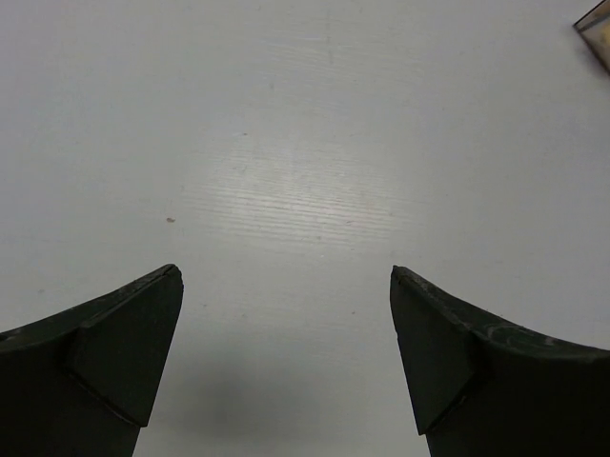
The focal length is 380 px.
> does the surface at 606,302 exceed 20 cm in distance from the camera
yes
